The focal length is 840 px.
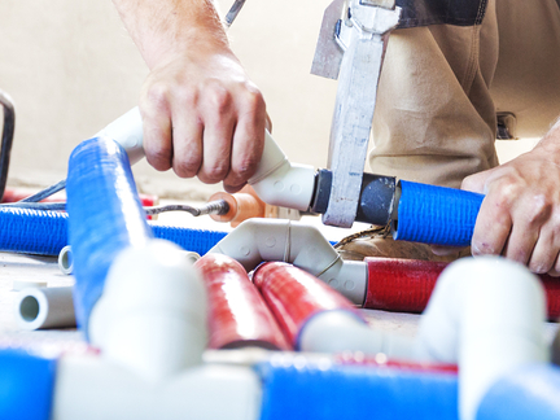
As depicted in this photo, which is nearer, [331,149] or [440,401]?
[440,401]

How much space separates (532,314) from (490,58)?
1174mm

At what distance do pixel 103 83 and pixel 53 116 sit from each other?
1.01ft

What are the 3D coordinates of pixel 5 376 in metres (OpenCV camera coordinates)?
(-0.13, 0.08, 0.42)

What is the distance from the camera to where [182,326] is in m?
0.45

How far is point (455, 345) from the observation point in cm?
55

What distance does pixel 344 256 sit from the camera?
1.32 metres

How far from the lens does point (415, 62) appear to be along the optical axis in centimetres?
142

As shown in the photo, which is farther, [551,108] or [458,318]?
[551,108]

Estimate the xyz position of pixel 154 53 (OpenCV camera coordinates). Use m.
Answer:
(-0.16, -0.20, 1.09)

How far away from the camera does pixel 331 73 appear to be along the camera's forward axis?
44.8 inches

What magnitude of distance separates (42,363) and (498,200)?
0.67 metres

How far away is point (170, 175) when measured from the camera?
15.1 ft

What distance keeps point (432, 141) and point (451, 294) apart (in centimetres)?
100

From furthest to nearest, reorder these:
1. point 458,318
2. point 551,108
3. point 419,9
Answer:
point 551,108 → point 419,9 → point 458,318

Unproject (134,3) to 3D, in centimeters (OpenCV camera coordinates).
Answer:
(-20, -28, 115)

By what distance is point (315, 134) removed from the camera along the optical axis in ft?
15.5

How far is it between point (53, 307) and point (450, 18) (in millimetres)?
905

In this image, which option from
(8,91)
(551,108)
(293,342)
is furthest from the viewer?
(8,91)

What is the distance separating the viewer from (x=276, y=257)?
3.66 feet

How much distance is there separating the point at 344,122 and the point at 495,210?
21 cm

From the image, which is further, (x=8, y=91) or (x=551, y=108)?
(x=8, y=91)

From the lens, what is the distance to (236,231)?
1.10 m
